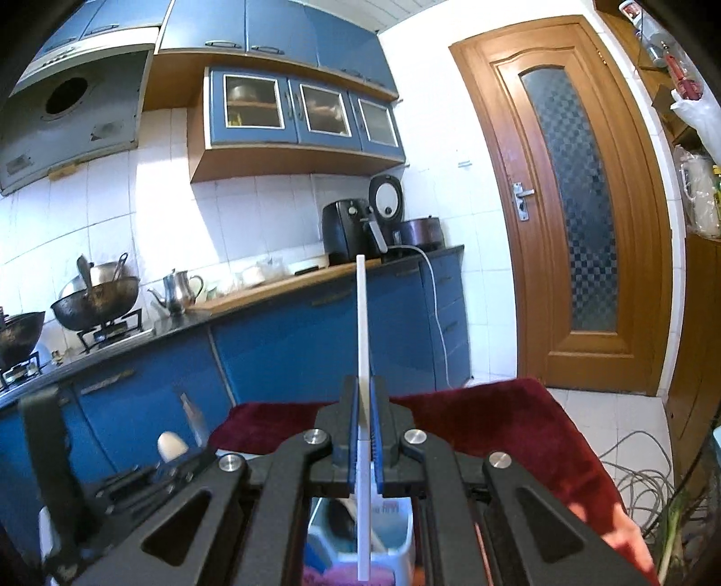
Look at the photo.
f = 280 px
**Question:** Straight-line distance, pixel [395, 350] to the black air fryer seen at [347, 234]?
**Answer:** 20.0in

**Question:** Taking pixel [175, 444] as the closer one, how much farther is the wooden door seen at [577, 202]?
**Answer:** 26.9in

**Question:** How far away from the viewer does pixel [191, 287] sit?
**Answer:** 34.8in

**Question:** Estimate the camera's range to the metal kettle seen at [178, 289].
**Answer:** 32.6in

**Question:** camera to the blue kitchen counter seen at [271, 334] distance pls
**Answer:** 26.6in

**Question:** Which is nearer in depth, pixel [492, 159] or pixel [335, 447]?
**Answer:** Pixel [335, 447]

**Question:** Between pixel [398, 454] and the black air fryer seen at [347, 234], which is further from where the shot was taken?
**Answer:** The black air fryer seen at [347, 234]

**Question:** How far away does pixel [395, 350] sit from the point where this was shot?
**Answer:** 40.3in

